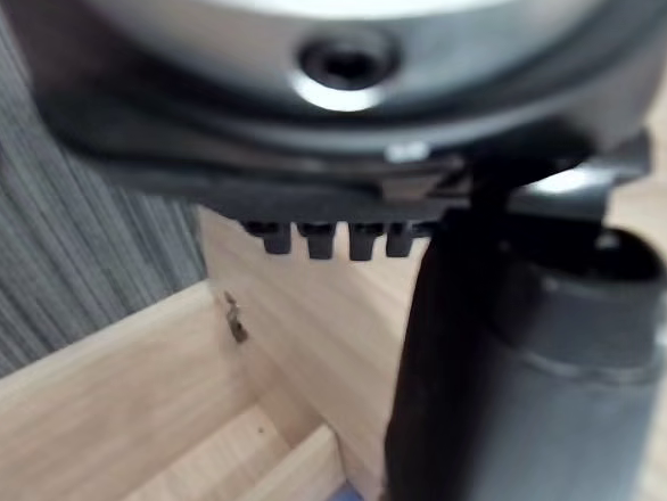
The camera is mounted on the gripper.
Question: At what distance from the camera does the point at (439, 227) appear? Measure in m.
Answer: Approximately 0.062 meters.

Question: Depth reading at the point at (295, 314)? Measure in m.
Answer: It's about 0.398 meters away.

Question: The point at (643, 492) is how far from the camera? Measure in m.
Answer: 0.143 meters, roughly.

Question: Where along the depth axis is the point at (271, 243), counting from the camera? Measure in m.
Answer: Its depth is about 0.111 meters.

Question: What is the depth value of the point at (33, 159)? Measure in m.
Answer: Looks like 0.525 meters.

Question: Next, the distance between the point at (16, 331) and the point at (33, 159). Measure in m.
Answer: Best guess: 0.297 meters.

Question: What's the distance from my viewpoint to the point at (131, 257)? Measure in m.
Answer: Depth: 0.659 meters.

